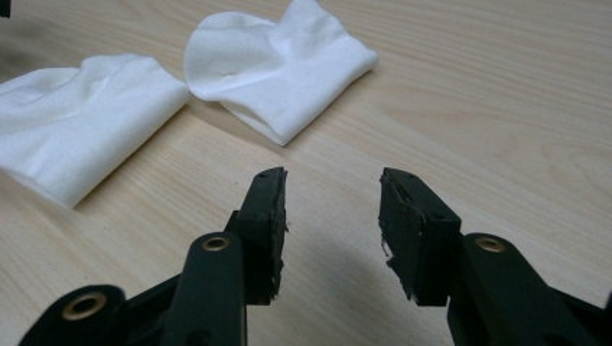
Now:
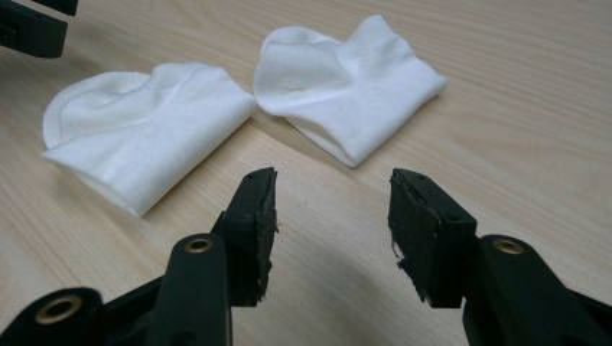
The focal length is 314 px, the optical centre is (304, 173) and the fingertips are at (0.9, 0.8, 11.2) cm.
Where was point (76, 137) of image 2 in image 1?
[0, 135]
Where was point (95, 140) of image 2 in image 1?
[19, 136]
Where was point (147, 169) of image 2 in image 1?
[73, 161]
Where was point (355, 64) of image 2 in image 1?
[287, 44]
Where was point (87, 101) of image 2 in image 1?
[13, 99]
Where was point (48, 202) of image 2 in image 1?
out of view
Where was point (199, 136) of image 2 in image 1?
[128, 125]
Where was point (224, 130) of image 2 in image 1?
[156, 118]
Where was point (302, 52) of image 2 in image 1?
[230, 36]
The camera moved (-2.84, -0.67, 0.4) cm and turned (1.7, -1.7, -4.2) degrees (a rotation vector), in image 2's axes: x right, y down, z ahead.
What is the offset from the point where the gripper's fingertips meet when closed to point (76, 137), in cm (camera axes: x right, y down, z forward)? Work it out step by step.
Match in image 1: (0, 135)
Lens distortion: small
Corrected for the turn = (0, 135) rotated by (-1.7, 1.7, 4.2) degrees = (22, 124)
Parallax in x = 22 - 76 = -54 px
Pixels from centre = 22 - 304 = -282 px
Depth = (focal length * move right - pixels from centre * move ahead) / parallax = (314 * (-2.84) - (-282) * 0.4) / (-54) = (-891.76 - (-112.8)) / (-54) = -778.96 / (-54) = 14.4 cm
Right of the camera ~ -10.6 cm
Down from the camera ~ -1.7 cm
From the fingertips = (right, down, depth) - fingertips = (-10.6, -1.7, 14.4) - (0.9, 0.8, 11.2) = (-11.5, -2.5, 3.2) cm
Between the fingers? no
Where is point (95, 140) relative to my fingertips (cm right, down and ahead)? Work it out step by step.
Match in image 1: (19, 136)
Lens distortion: small
Corrected for the turn = (19, 136) rotated by (-1.7, 1.7, 4.2) degrees = (40, 126)
Parallax in x = 40 - 95 = -55 px
Pixels from centre = 40 - 304 = -264 px
Depth = (focal length * move right - pixels from centre * move ahead) / parallax = (314 * (-2.84) - (-264) * 0.4) / (-55) = (-891.76 - (-105.6)) / (-55) = -786.16 / (-55) = 14.3 cm
Right of the camera = (x - centre x) * depth / focal length = (95 - 304) * 14.3 / 314 = -9.5 cm
Down from the camera = (y - centre y) * depth / focal length = (140 - 173) * 14.3 / 314 = -1.5 cm
From the fingertips = (right, down, depth) - fingertips = (-9.5, -1.5, 14.3) - (0.9, 0.8, 11.2) = (-10.4, -2.3, 3.1) cm
Between the fingers? no
